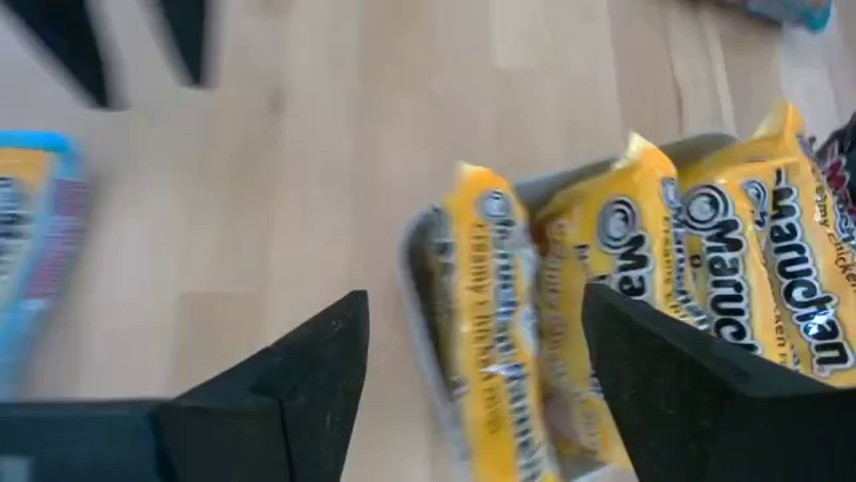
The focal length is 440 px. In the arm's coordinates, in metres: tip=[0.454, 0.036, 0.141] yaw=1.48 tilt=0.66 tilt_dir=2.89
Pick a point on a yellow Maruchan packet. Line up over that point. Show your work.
Yellow Maruchan packet: pixel (486, 259)
Where the gripper would land: (414, 348)
Error right in the image: about 0.018 m
Error up in the image: about 0.028 m
Image right, in the arm's axes = (cos(yaw), sin(yaw)) = (cos(1.48), sin(1.48)) = (0.091, 0.996)
Image up, in the arm's axes = (-sin(yaw), cos(yaw)) = (-0.996, 0.091)
Move = error right * image right + error up * image up = 0.018 * (0.091, 0.996) + 0.028 * (-0.996, 0.091) = (-0.026, 0.020) m
New position = tip + move = (0.454, 0.036) + (-0.026, 0.020) = (0.428, 0.056) m
Length of the move = sqrt((-0.026)^2 + 0.020^2) = 0.033 m
Already lined up (within 0.02 m)? 0.033 >= 0.02, so no
